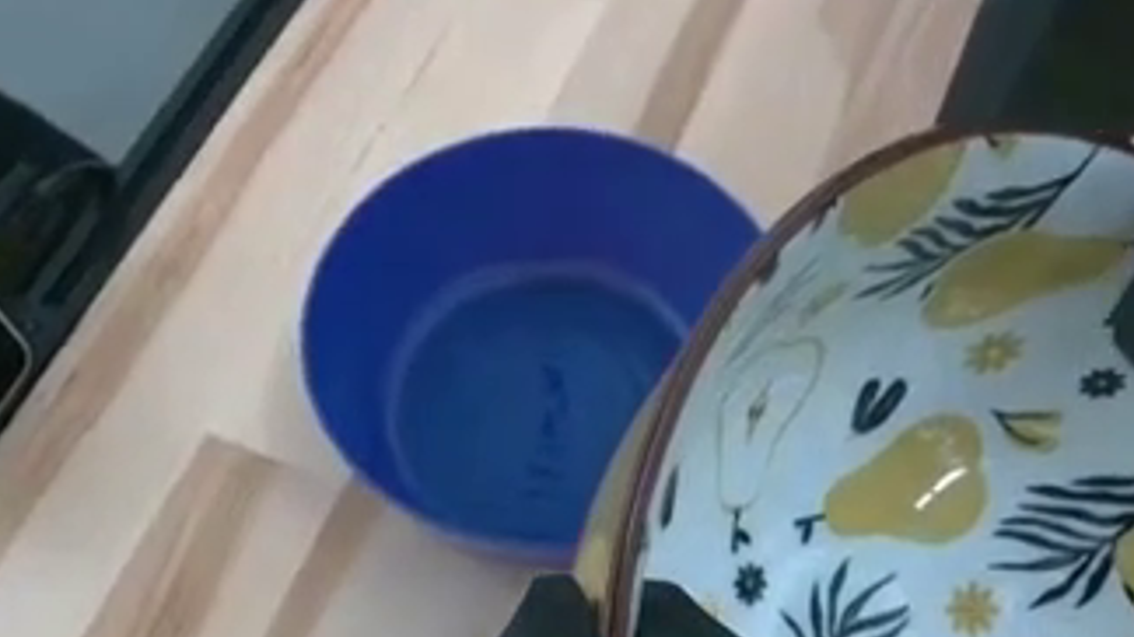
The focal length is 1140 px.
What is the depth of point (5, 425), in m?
0.31
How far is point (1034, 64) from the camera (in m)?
0.15
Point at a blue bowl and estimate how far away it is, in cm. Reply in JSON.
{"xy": [519, 271], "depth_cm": 32.3}
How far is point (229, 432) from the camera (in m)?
0.31
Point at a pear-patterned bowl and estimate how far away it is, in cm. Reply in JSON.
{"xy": [1079, 561], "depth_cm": 15.1}
